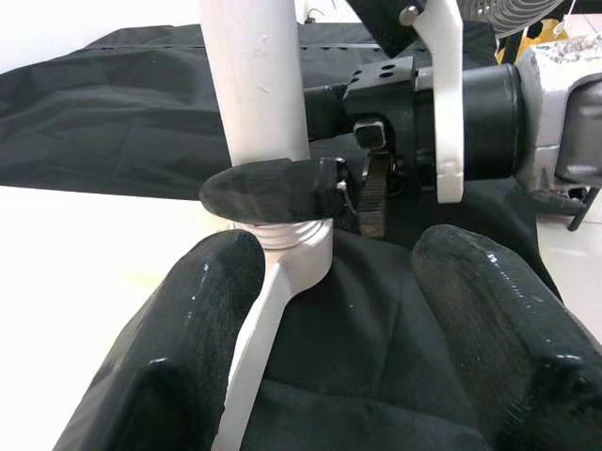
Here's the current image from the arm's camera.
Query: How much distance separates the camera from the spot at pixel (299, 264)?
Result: 199 millimetres
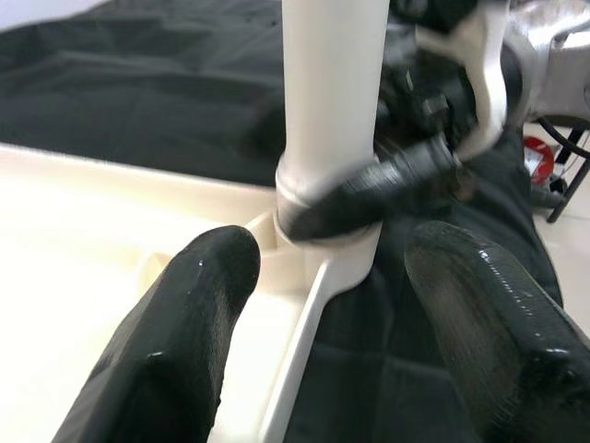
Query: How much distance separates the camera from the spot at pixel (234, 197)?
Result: 217 millimetres
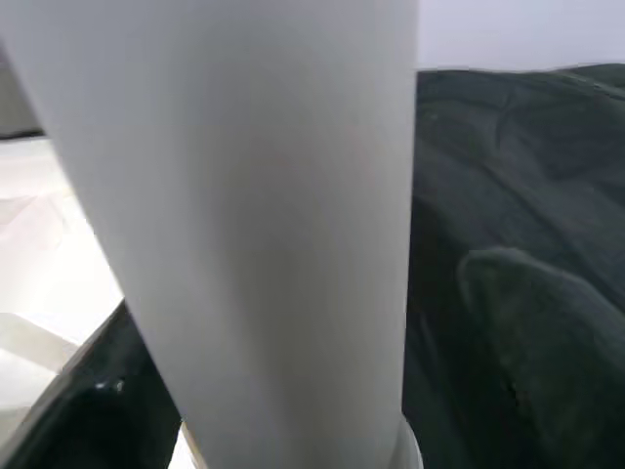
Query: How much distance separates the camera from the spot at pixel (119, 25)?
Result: 37 millimetres
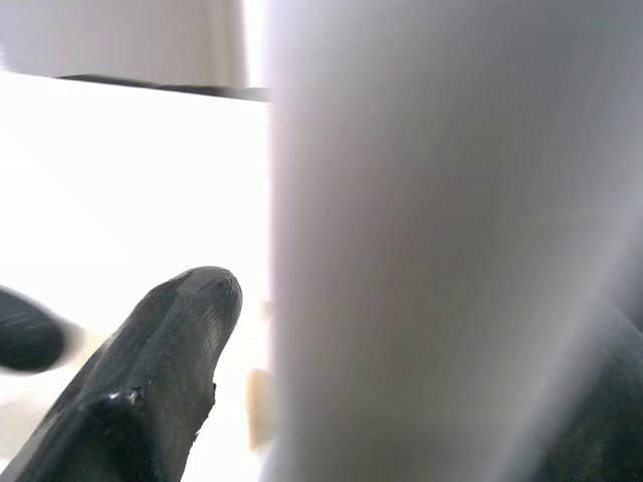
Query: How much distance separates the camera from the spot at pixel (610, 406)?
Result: 63 millimetres
